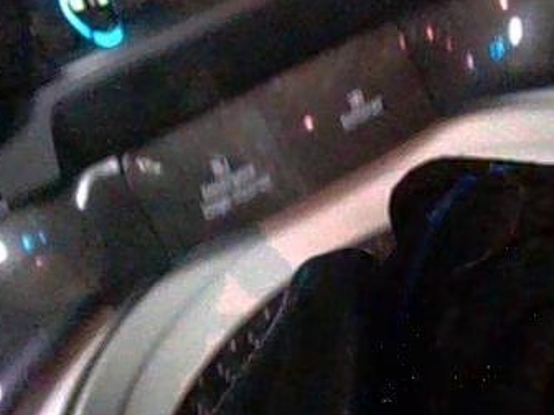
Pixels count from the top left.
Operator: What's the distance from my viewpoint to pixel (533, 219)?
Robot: approximately 0.078 m
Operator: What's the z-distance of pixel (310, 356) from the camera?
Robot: approximately 0.068 m
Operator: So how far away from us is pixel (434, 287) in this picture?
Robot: approximately 0.079 m
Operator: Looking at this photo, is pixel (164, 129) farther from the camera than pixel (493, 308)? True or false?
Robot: true
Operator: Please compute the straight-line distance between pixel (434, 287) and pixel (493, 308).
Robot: approximately 0.008 m
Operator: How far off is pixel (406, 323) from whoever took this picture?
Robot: approximately 0.079 m
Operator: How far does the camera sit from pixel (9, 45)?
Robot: approximately 0.372 m
